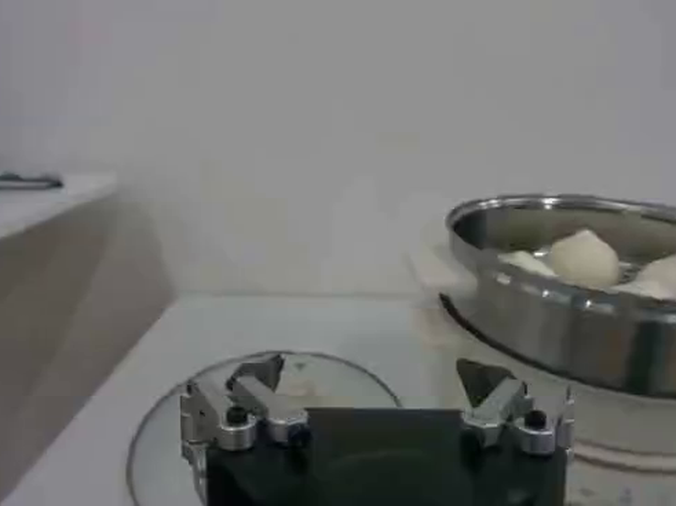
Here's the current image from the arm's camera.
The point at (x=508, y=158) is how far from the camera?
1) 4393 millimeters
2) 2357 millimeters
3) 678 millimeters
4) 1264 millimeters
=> 3
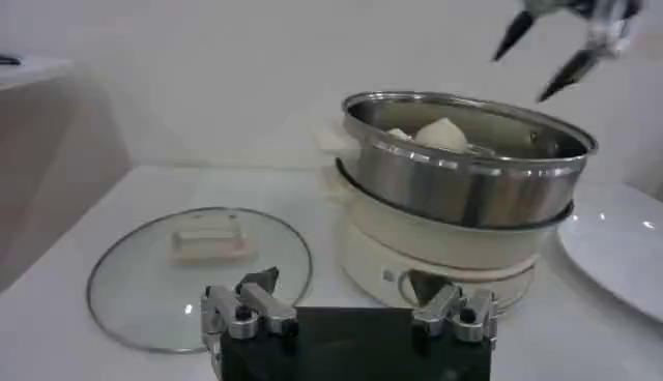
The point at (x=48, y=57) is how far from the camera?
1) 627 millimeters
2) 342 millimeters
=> 1
